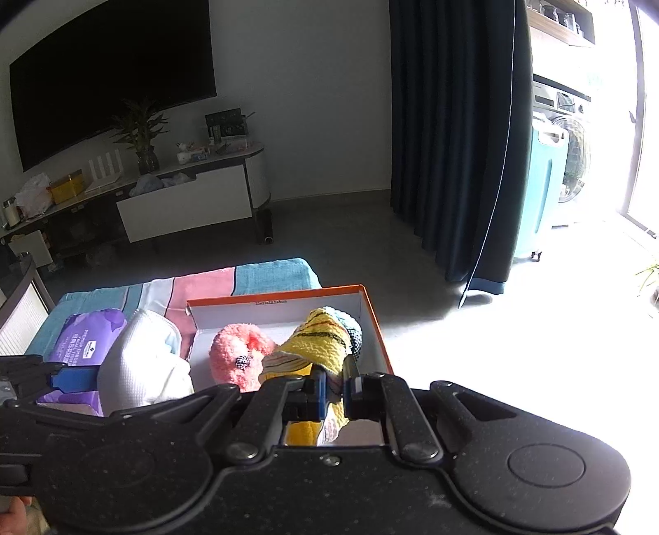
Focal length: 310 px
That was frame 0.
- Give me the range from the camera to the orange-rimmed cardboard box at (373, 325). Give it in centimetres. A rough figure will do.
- Approximately 33cm
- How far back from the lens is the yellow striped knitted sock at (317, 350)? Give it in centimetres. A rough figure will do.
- Approximately 12cm
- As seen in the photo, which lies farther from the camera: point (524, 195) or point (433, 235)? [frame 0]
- Point (433, 235)
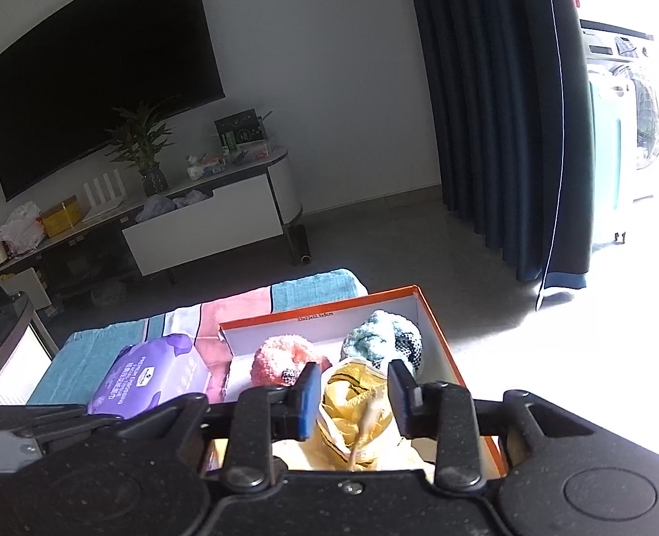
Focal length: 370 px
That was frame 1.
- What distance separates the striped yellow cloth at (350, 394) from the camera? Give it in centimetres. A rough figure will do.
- Approximately 27cm
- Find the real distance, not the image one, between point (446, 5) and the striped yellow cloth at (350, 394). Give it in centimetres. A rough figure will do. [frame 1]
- Approximately 140cm
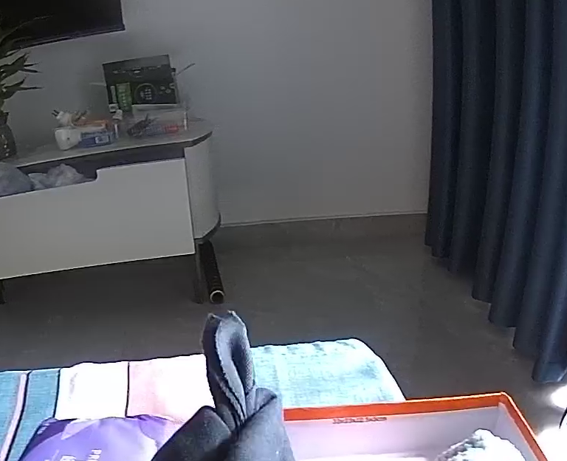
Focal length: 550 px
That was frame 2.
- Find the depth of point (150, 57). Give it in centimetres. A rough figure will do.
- Approximately 147cm
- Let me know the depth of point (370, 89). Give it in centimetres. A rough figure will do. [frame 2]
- Approximately 168cm
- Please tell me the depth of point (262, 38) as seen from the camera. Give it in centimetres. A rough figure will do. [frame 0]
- Approximately 112cm
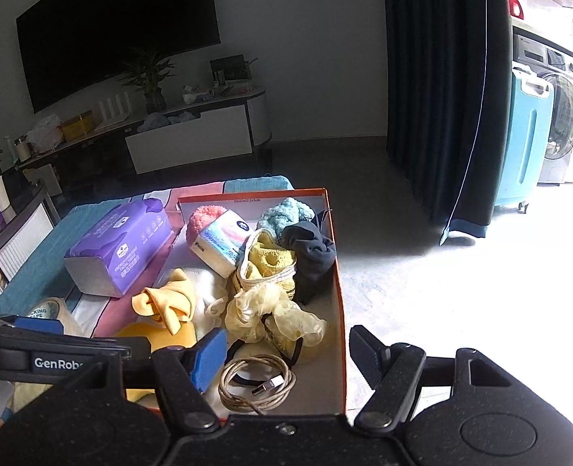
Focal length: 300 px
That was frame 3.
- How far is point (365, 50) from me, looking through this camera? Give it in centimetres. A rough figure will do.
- Approximately 144cm
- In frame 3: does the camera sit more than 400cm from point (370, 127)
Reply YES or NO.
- NO
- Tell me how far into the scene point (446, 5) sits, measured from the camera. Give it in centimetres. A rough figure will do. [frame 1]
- Approximately 106cm
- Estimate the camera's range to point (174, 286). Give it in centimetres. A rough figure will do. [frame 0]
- Approximately 48cm
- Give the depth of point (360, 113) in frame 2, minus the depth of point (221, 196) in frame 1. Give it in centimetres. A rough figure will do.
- 47cm
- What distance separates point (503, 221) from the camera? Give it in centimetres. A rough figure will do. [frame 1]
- Approximately 116cm
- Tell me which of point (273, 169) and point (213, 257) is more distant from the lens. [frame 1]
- Point (213, 257)
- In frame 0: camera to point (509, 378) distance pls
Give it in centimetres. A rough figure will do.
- Approximately 79cm
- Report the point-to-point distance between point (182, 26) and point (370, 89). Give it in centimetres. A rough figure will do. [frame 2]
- Approximately 59cm
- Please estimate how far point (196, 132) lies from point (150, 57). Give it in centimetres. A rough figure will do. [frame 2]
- Approximately 29cm
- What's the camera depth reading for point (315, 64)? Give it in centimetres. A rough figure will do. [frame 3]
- Approximately 150cm
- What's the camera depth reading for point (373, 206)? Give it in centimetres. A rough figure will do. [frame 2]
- Approximately 182cm
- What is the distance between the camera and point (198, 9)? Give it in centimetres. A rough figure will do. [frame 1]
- Approximately 122cm
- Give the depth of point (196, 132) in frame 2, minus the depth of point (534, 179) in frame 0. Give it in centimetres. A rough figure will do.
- 50cm
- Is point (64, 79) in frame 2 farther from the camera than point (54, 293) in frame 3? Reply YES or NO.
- YES
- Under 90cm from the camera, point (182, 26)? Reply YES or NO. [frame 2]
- NO
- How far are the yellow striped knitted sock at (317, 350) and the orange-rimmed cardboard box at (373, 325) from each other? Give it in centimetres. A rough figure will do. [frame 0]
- Approximately 21cm
